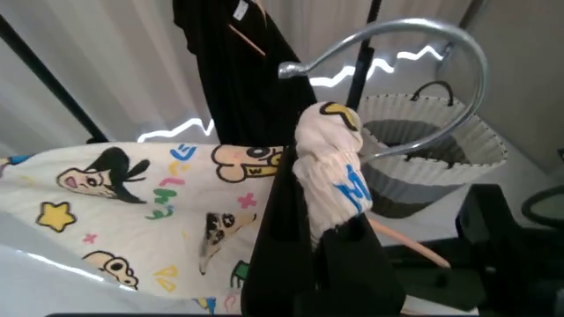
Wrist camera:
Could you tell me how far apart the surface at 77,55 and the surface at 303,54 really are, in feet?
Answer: 3.2
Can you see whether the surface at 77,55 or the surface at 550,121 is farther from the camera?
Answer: surface at 550,121
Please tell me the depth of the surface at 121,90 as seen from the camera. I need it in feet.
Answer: 4.0
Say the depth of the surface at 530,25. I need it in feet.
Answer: 4.2
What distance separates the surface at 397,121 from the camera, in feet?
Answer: 3.9
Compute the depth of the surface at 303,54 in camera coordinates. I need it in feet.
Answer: 4.9
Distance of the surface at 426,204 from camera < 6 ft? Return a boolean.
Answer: True
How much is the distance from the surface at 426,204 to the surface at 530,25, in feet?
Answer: 3.1
